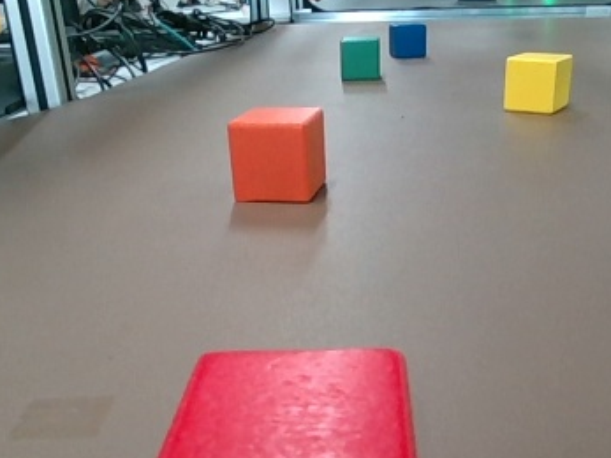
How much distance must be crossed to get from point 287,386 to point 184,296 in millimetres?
170

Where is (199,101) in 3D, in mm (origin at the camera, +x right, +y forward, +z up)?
(-119, 793, 144)

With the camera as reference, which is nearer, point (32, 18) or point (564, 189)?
point (564, 189)

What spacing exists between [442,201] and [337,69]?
0.622 m

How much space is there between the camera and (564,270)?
1.018 ft

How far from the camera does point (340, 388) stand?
0.468 feet

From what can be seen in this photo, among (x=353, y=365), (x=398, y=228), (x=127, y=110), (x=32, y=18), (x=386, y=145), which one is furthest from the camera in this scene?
(x=127, y=110)

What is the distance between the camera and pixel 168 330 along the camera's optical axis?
27.6cm

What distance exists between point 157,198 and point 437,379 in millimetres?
270

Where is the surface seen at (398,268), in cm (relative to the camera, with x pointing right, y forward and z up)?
(4.4, 32.2, -1.9)

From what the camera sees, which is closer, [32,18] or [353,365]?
[353,365]

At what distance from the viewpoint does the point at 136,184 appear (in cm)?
48.4

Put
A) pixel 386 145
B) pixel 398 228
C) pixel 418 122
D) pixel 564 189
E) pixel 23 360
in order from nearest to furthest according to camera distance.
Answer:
pixel 23 360, pixel 398 228, pixel 564 189, pixel 386 145, pixel 418 122

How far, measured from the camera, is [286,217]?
15.74 inches

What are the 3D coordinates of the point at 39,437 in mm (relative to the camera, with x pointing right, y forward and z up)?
(-84, 213, -66)

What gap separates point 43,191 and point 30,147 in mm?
150

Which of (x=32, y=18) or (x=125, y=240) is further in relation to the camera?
(x=32, y=18)

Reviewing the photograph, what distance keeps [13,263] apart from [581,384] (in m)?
0.279

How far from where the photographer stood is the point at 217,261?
1.127 ft

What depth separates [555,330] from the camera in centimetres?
25.9

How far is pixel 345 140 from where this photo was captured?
57.9 cm

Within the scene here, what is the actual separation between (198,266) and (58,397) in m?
0.115

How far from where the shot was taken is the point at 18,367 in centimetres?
25.5
